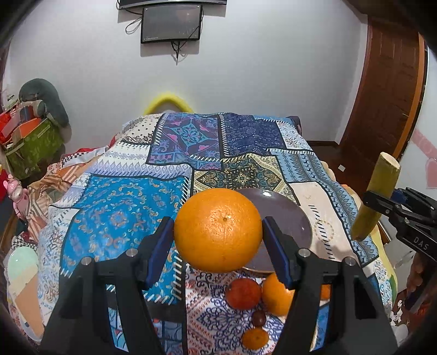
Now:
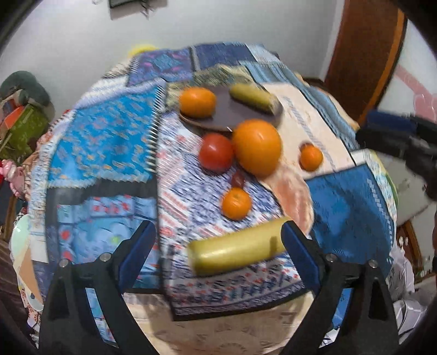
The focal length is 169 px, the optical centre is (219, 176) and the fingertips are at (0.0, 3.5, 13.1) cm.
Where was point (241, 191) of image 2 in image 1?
[261, 330]
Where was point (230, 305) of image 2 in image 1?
out of view
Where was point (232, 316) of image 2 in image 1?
out of view
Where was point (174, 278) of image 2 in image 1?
out of view
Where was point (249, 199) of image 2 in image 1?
[267, 337]
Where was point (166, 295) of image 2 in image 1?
out of view
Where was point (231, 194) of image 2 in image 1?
[252, 333]
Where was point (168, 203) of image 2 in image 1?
[195, 330]
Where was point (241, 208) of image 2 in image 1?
[259, 344]
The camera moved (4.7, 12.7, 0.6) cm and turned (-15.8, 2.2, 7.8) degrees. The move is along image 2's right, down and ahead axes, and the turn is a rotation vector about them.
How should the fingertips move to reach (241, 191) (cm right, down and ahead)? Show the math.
Same point in image 1: (261, 330)
Lens distortion: too large to triangulate
Depth: about 17.7 cm
Right of the camera = (x - centre x) * depth / focal length = (241 - 219) * 17.7 / 169 = 2.3 cm
Down from the camera = (y - centre y) * depth / focal length = (191 - 176) * 17.7 / 169 = 1.6 cm
Offset = (right, down, depth) - fingertips = (2.3, 1.6, 17.7) - (0.0, 3.5, 13.1) = (2.3, -1.9, 4.6) cm
Between the fingers? no
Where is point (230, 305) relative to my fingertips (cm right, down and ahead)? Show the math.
Same point in image 1: out of view, so can't triangulate
Depth: about 12.1 cm
Right of the camera: about 1.0 cm
Down from the camera: about 11.9 cm
Offset = (right, down, depth) - fingertips = (1.0, 11.9, 12.1) - (0.0, 3.5, 13.1) = (1.0, 8.4, -1.0) cm
Between the fingers? no
